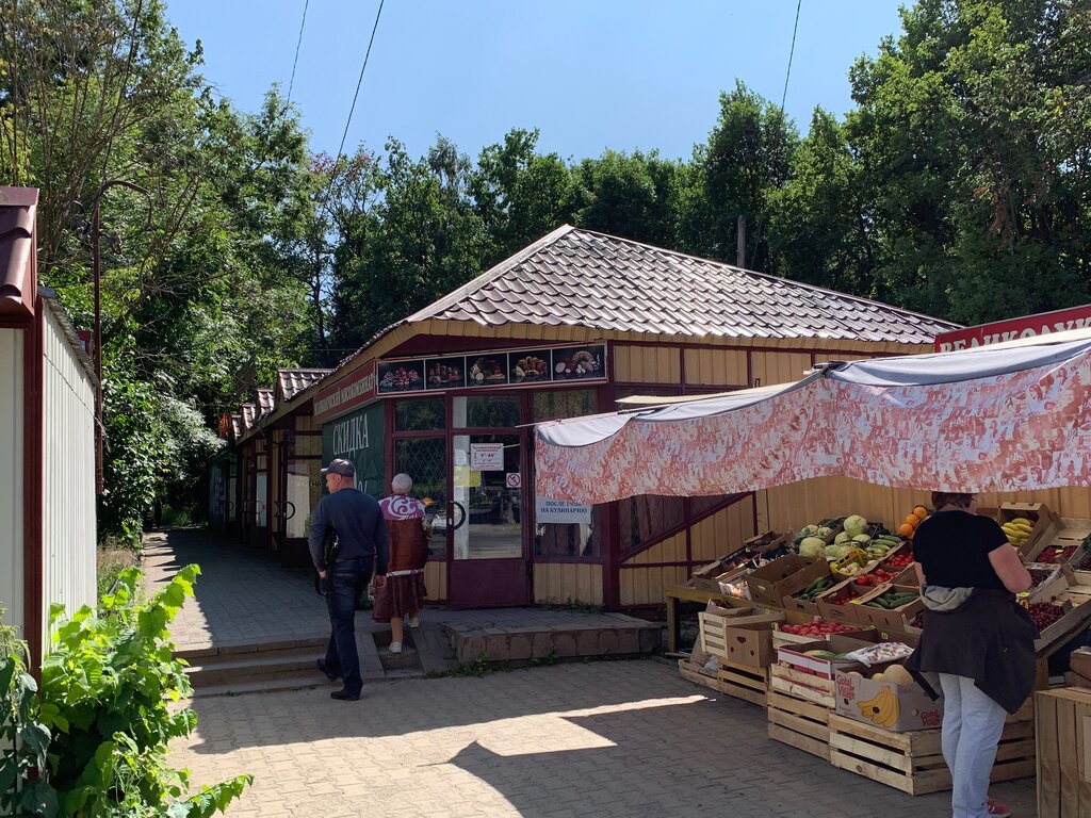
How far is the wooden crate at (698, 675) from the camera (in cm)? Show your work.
Opposite edges: (677, 667), (718, 680)
Actual size: about 37.0 cm
Size in pixels = sqrt((718 - 677)^2 + (680 - 667)^2) = 43 px
Focal length: about 940 px
Distance from the camera = focal length * actual size / size in pixels = 940 * 37.0 / 43 = 808.8 cm
